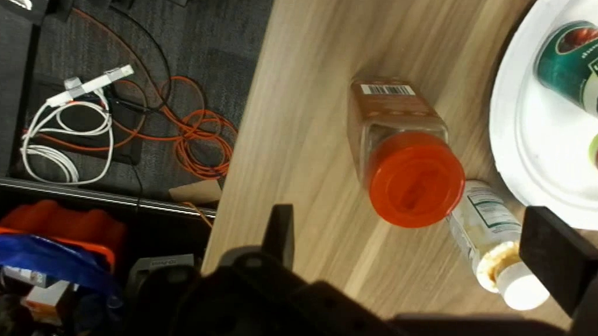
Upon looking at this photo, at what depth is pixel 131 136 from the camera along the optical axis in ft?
4.87

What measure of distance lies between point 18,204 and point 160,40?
0.75 metres

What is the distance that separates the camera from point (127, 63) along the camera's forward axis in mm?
1362

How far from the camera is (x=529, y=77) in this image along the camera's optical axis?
265 millimetres

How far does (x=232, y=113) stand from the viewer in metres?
1.44

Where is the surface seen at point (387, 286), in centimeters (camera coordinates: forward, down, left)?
(35.9, 10.0, -7.5)

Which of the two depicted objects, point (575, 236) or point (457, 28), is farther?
point (457, 28)

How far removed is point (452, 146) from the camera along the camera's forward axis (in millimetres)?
296

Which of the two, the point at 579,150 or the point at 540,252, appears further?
the point at 579,150

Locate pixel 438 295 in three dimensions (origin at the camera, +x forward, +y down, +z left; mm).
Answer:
(364, 110, -121)

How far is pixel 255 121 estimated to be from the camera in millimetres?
289

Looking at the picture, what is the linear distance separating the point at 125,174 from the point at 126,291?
40.0 centimetres

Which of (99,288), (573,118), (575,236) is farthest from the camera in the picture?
(99,288)

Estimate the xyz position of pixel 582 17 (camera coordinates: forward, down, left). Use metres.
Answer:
(0.250, -0.093, -0.174)

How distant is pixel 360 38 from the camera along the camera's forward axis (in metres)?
0.26

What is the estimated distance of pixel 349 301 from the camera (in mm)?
92

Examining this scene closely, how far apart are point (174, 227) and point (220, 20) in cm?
72.8

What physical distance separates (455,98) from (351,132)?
0.08m

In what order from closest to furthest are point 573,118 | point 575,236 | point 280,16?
point 575,236 < point 280,16 < point 573,118

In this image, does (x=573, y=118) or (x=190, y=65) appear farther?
(x=190, y=65)

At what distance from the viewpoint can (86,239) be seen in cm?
131.0

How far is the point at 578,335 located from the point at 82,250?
1.40m

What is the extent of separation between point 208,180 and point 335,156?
1.31 m
